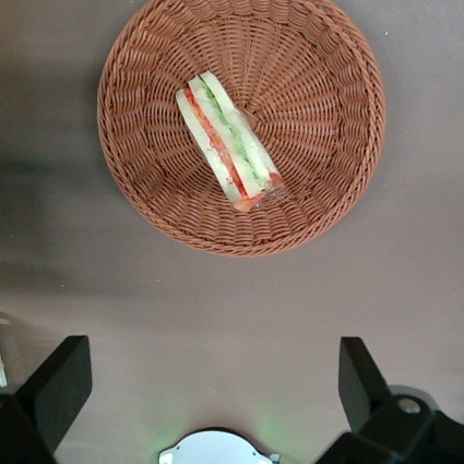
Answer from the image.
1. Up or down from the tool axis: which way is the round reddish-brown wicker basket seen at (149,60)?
up
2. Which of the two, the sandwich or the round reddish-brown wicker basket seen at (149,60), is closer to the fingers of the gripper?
the sandwich
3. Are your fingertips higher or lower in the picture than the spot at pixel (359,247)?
lower
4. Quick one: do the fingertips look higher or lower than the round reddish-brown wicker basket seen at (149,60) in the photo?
lower
